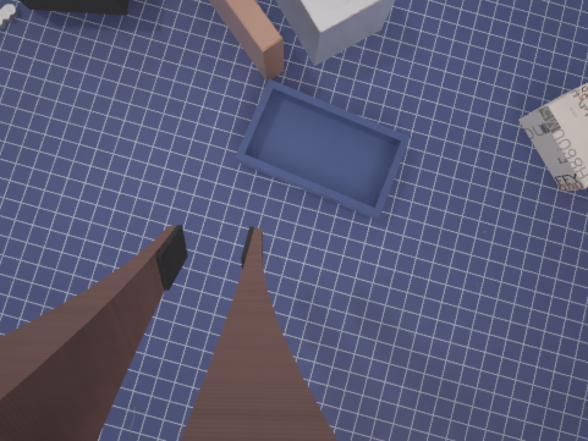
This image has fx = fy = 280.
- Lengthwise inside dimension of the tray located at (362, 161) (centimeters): 8.1
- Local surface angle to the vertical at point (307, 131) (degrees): 90
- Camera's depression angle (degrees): 89
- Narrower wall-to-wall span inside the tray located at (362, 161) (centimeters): 4.3
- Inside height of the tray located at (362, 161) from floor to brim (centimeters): 0.8
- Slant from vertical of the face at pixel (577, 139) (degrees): 90
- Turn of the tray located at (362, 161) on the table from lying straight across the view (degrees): 22
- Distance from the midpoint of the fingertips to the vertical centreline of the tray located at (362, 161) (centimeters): 7.0
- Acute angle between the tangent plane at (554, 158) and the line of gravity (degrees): 0
